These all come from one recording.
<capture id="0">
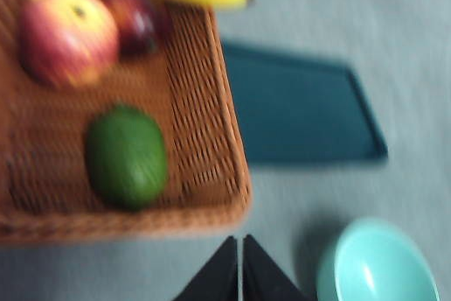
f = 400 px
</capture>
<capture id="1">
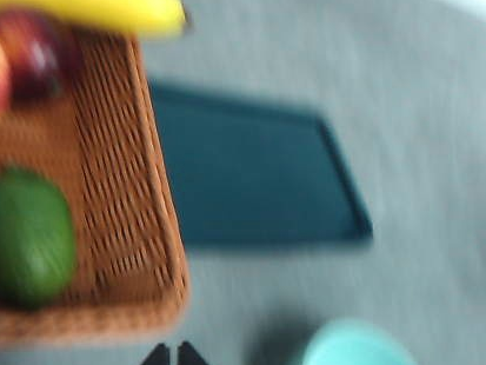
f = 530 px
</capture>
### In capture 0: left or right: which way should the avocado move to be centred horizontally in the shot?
right

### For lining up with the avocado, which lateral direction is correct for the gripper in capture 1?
left

